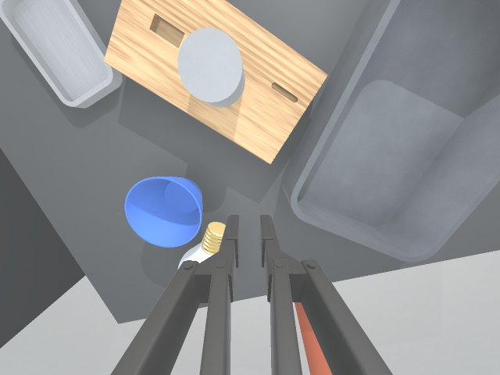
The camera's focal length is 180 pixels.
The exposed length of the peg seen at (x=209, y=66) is 1.3 inches.
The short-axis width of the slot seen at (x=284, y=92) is 0.2 inches.
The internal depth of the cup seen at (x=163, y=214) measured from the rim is 1.9 inches.
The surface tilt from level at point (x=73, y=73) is 0°.
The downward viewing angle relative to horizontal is 72°.
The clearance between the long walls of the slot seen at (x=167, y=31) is 0.5 inches.
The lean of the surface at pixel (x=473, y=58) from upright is 90°.
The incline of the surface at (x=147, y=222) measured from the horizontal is 76°.
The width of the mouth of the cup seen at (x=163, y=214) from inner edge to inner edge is 2.7 inches.
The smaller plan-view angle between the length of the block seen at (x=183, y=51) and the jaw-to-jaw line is 32°.
